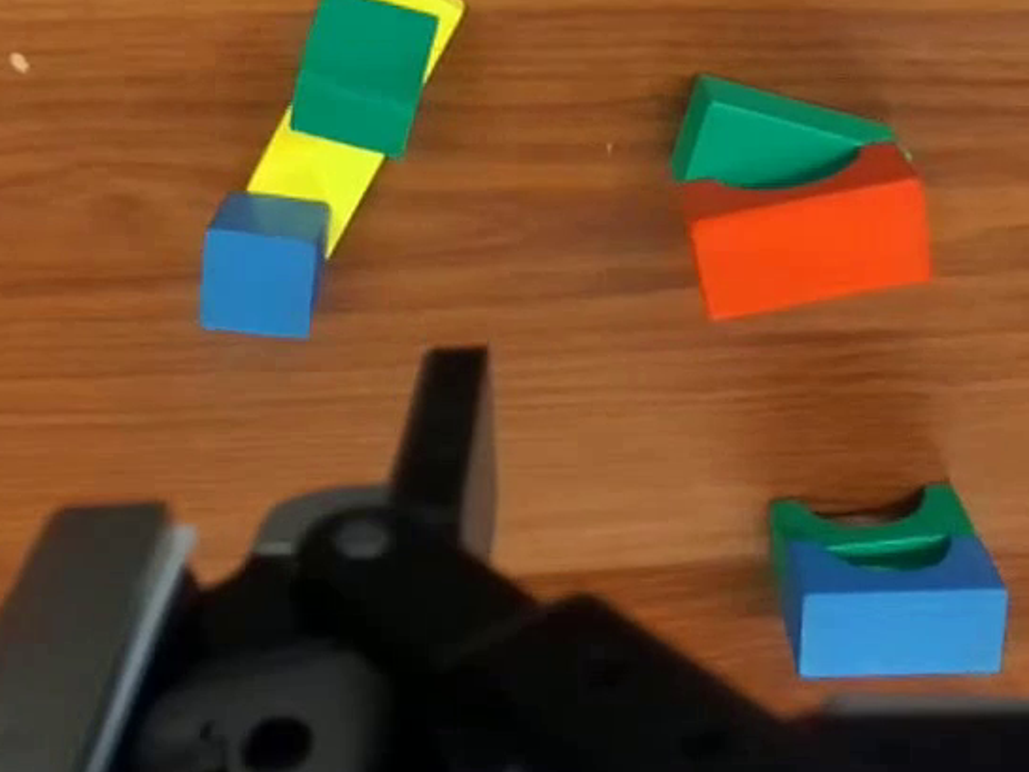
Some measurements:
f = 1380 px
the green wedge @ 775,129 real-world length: 47 millimetres
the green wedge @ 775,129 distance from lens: 384 millimetres
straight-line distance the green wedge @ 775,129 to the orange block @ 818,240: 34 millimetres
